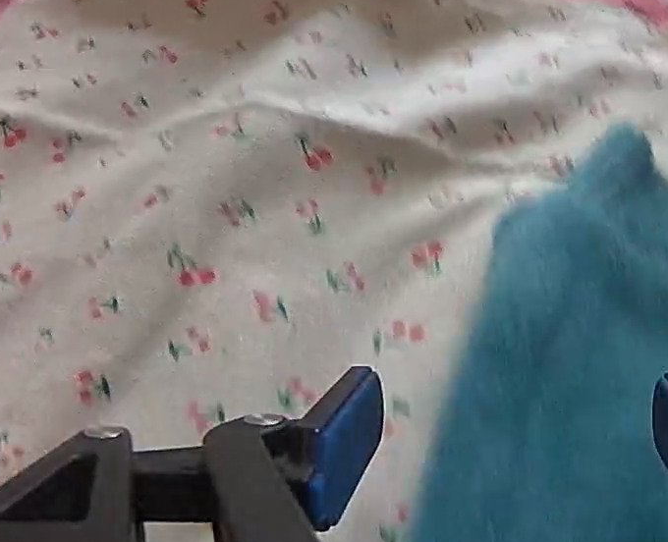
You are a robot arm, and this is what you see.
**How far away from the viewer does the surface at (226, 134) sit?**
About 0.295 m.

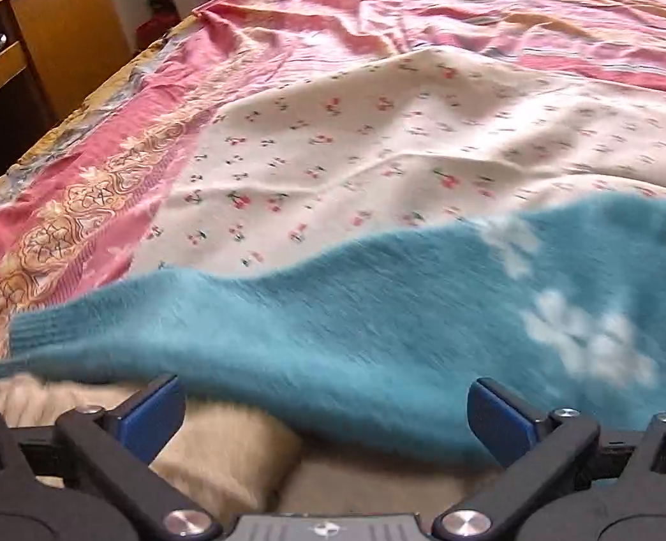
**How far away from the viewer does the fuzzy teal sweater at pixel (450, 326) sit?**
About 0.224 m.

